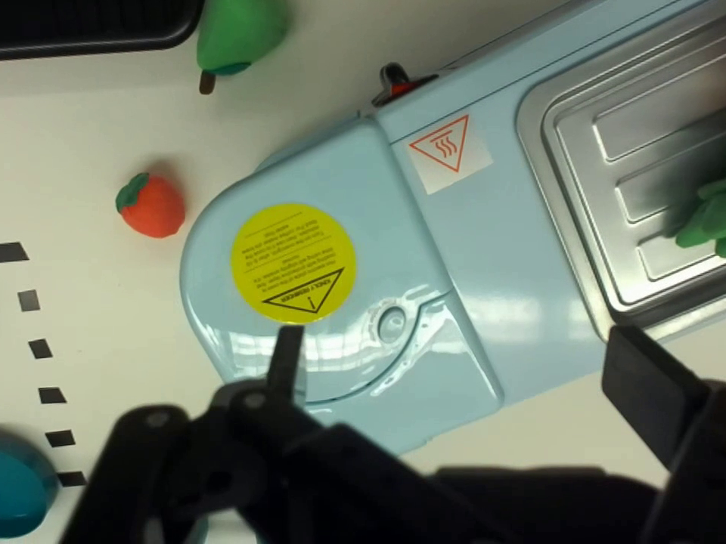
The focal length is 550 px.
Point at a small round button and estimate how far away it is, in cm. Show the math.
Pixel: (392, 324)
Edges: (387, 342), (396, 306)
Apparent size = sqrt((396 - 387)**2 + (342 - 306)**2) = 37 px
Physical size ~ 2.0 cm
Distance from the camera = focal length * physical size / apparent size = 550 * 2.0 / 37 = 29.7 cm
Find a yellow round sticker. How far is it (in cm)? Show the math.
Pixel: (292, 260)
Edges: (231, 263), (355, 263)
Apparent size = 355 - 231 = 124 px
Physical size ~ 6.4 cm
Distance from the camera = focal length * physical size / apparent size = 550 * 6.4 / 124 = 28.4 cm
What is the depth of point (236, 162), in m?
0.473
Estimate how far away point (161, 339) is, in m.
0.528
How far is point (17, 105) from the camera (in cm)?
46.4
